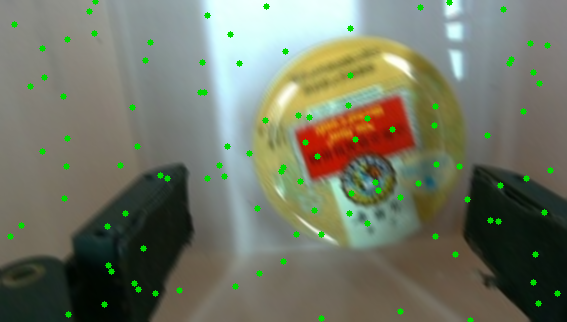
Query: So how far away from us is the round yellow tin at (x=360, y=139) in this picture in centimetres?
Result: ~11.7 centimetres.
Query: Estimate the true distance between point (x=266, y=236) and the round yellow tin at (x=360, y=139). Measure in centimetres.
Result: ~6.3 centimetres.
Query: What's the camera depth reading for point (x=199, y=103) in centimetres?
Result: ~14.1 centimetres.
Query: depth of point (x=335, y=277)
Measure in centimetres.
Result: ~13.7 centimetres.
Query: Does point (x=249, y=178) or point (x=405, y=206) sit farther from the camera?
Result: Point (x=249, y=178).
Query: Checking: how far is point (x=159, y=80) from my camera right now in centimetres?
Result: ~13.9 centimetres.
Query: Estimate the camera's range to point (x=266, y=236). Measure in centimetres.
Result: ~15.5 centimetres.
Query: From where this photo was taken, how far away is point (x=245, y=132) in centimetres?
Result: ~14.4 centimetres.
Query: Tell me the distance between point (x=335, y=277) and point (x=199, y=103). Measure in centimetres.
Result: ~8.5 centimetres.
